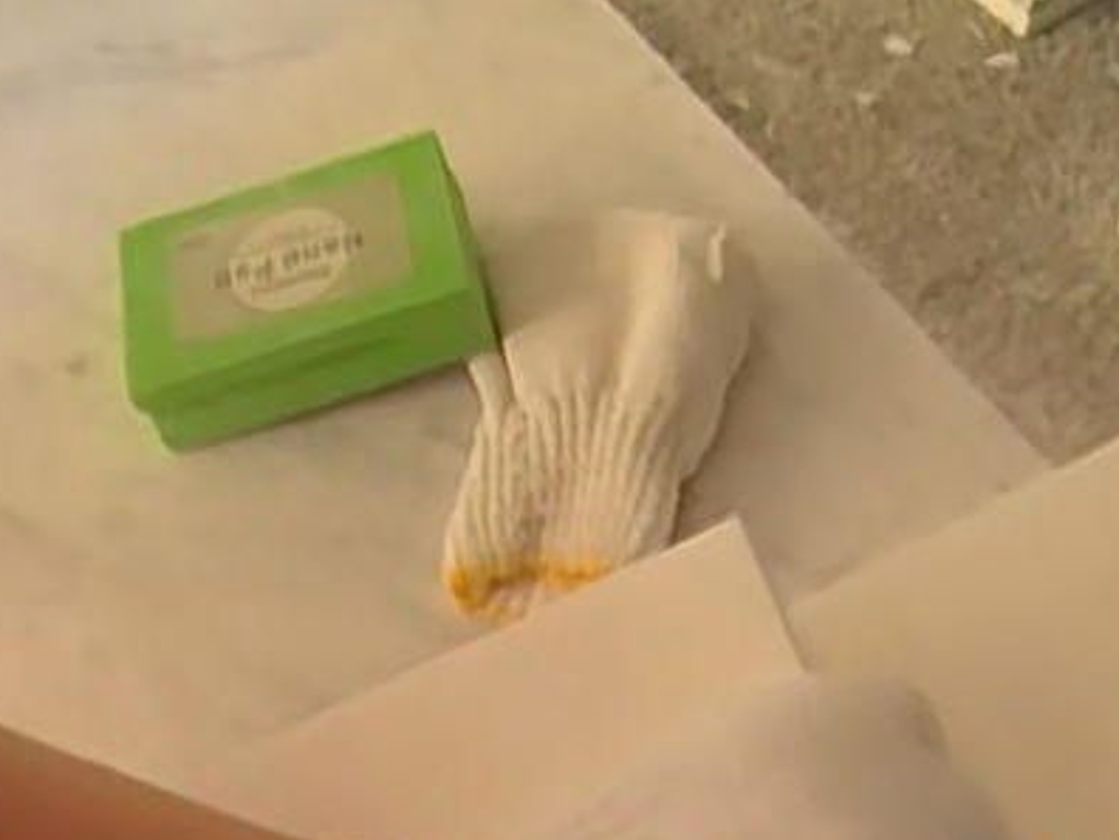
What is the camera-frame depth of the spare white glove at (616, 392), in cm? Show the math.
Edges: (657, 212), (506, 621)
Real size across the line of sight ≈ 11.5 cm
Size in the image = √((657 − 506)² + (621 − 212)²) = 436 px
Focal length ≈ 1680 px
Depth = focal length × real size / size in the image = 1680 × 11.5 / 436 = 44.3 cm
